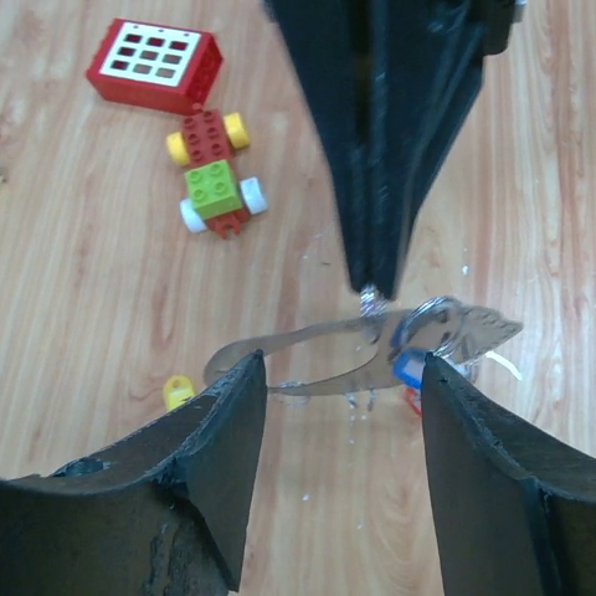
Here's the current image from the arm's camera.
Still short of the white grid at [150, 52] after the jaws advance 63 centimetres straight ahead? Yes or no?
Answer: no
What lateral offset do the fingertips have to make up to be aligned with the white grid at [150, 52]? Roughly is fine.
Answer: left by 17 centimetres
